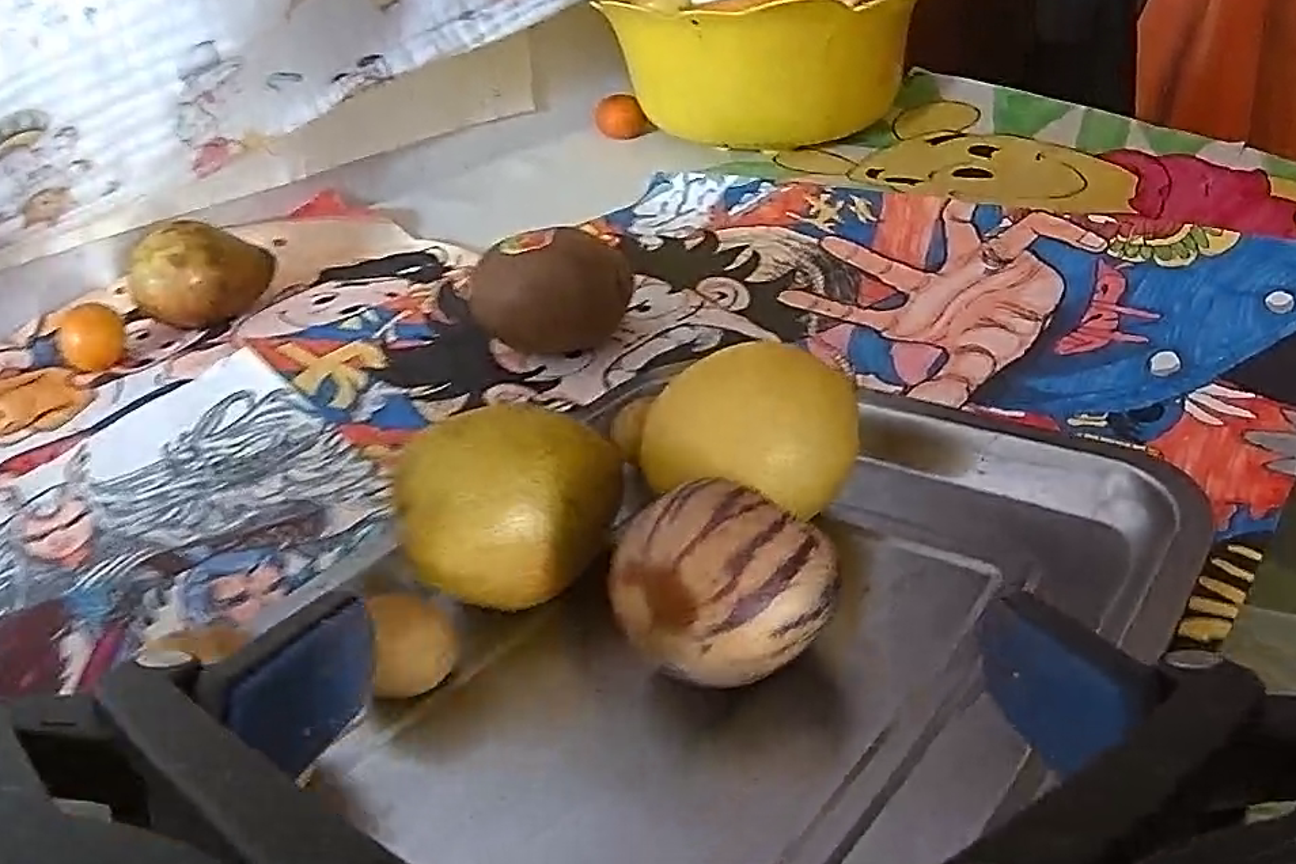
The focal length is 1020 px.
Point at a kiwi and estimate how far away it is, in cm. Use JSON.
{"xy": [550, 290], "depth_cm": 38.6}
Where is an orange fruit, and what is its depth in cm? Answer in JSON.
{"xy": [91, 333], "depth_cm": 42.7}
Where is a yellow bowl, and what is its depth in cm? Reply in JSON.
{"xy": [777, 75], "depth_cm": 57.0}
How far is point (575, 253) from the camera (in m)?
0.390
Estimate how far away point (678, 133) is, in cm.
63.0
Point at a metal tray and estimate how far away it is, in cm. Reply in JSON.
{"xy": [559, 756], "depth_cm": 22.6}
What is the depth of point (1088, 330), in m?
0.355
